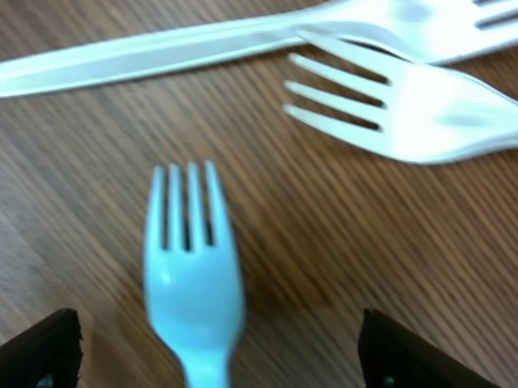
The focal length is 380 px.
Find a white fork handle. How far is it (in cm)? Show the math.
Location: (153, 53)
Edge pixels: (138, 36), (144, 75)
Size in pixels = √((144 - 138)² + (75 - 36)²) = 39 px
True size ≈ 1.1 cm
Depth = focal length × true size / size in pixels = 380 × 1.1 / 39 = 10.7 cm
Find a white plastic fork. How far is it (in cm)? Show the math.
Location: (446, 119)
Edge pixels: (425, 164), (451, 70)
Size in pixels = √((451 - 425)² + (164 - 70)²) = 98 px
True size ≈ 2.6 cm
Depth = focal length × true size / size in pixels = 380 × 2.6 / 98 = 10.1 cm
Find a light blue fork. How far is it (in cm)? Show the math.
Location: (194, 287)
Edge pixels: (145, 287), (241, 279)
Size in pixels = √((241 - 145)² + (287 - 279)²) = 96 px
True size ≈ 2.7 cm
Depth = focal length × true size / size in pixels = 380 × 2.7 / 96 = 10.7 cm
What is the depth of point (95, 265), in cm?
11.2
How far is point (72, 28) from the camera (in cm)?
10.9
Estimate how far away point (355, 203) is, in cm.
10.8
